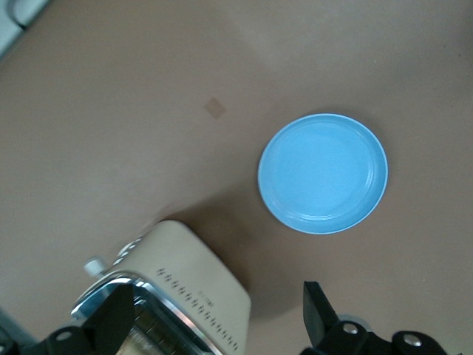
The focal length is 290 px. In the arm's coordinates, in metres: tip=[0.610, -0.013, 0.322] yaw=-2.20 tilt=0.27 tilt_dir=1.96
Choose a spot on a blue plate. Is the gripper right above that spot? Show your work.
Blue plate: at (322, 173)
Spot straight below the gripper: (260, 158)
Gap right in the image ≈ 0.101 m
Gap up in the image ≈ -0.025 m
Image right, in the arm's axes = (cos(yaw), sin(yaw)) = (cos(-2.20), sin(-2.20)) = (-0.589, -0.808)
Image up, in the arm's axes = (-sin(yaw), cos(yaw)) = (0.808, -0.589)
Move = gap right × image right + gap up × image up = 0.101 × (-0.589, -0.808) + (-0.025) × (0.808, -0.589) = (-0.080, -0.067) m
Goal = tip + move = (0.610, -0.013) + (-0.080, -0.067) = (0.530, -0.080) m
Distance to move = √((-0.080)² + (-0.067)²) = 0.104 m
Lined up (within 0.02 m)? 0.104 ≥ 0.02, so no
